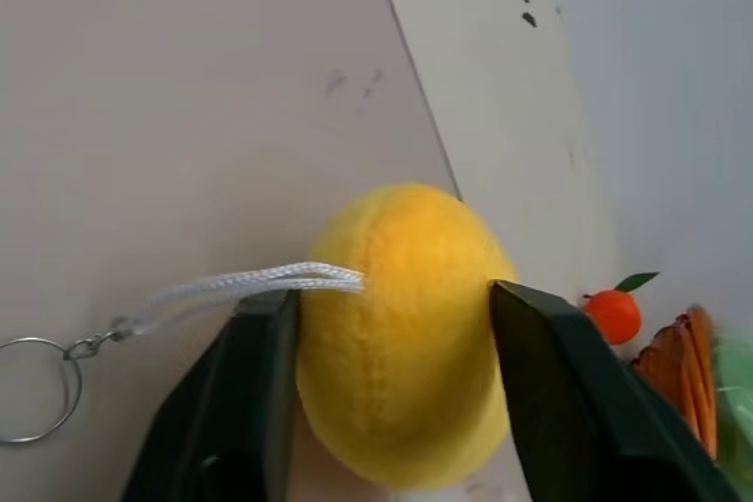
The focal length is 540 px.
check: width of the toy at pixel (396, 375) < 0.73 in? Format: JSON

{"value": false}

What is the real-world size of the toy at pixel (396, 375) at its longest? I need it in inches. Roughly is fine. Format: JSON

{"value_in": 2}

